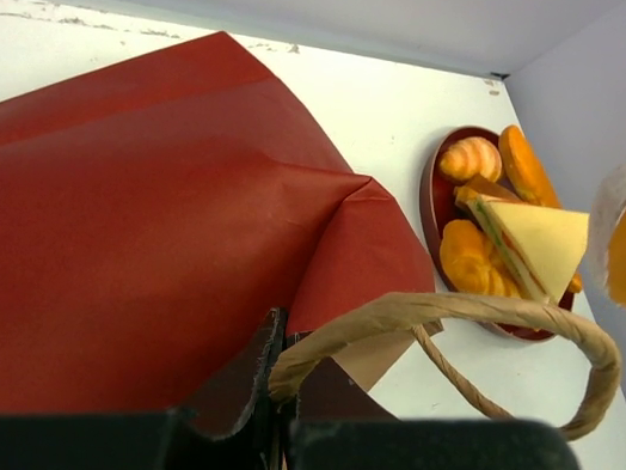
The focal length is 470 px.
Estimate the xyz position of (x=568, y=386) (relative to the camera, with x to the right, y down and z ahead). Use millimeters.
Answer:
(348, 207, 622)

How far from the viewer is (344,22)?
57.0cm

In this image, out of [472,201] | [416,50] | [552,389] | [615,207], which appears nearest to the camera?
[615,207]

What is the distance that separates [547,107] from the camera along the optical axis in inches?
31.50

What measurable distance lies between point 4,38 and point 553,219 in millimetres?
538

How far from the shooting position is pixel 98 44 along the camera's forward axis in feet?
1.305

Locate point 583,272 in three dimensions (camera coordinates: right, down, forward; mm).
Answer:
(452, 62, 763)

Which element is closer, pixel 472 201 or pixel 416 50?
pixel 472 201

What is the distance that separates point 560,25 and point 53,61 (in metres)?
0.712

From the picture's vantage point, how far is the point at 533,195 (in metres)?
0.614

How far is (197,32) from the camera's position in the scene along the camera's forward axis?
0.462 meters

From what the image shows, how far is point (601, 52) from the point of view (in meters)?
0.726

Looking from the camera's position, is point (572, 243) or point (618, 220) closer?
point (618, 220)

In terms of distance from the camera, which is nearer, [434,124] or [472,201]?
[472,201]

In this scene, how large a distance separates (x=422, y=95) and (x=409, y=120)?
0.064m

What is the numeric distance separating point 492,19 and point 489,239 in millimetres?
340

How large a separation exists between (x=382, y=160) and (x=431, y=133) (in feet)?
0.392

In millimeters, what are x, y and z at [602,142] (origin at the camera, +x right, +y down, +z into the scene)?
(466, -148, 735)

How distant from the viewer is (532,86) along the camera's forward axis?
2.685 ft

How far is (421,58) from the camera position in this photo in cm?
69.3

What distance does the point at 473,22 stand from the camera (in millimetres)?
644

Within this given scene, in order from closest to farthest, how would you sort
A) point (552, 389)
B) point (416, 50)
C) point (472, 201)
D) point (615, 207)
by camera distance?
1. point (615, 207)
2. point (472, 201)
3. point (552, 389)
4. point (416, 50)

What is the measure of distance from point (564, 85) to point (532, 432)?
0.888 metres
